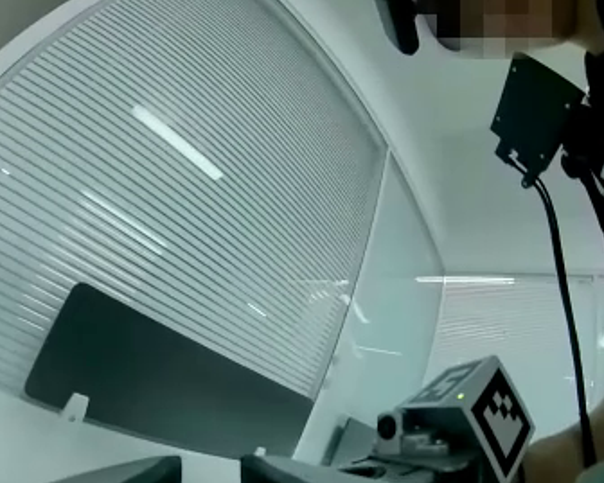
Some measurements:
Point <225, 428> is at a depth of 53.9 cm.
As far as I can tell, point <121, 140> is 51.3 cm from the camera.
Behind point <126, 131>, at a greater camera distance, sits point <401, 135>, by 120.6 cm.
